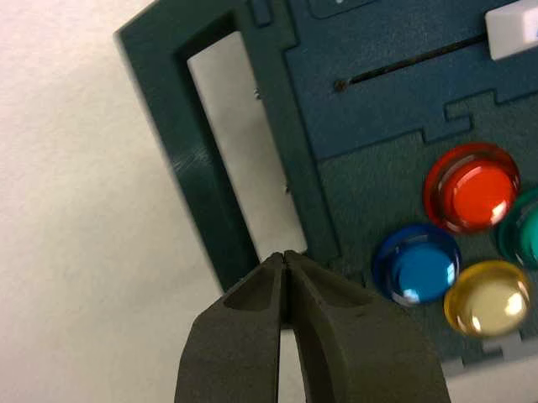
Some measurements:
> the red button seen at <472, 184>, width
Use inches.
1.2in
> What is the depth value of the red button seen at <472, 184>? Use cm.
11.9cm
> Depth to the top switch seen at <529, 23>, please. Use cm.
9.8cm
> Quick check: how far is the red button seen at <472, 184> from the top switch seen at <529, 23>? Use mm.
48mm
